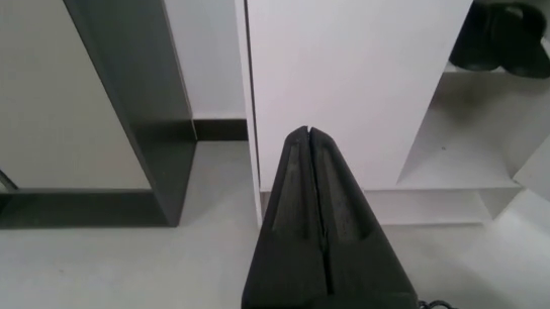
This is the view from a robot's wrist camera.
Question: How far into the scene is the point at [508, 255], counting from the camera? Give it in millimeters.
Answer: approx. 610mm

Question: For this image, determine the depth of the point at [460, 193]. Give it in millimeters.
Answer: approx. 655mm

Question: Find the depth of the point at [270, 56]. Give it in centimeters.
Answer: approx. 37.3cm

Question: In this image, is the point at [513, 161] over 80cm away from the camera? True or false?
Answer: false

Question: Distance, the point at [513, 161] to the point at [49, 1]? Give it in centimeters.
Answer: approx. 69.7cm

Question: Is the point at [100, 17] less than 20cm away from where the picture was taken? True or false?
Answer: false

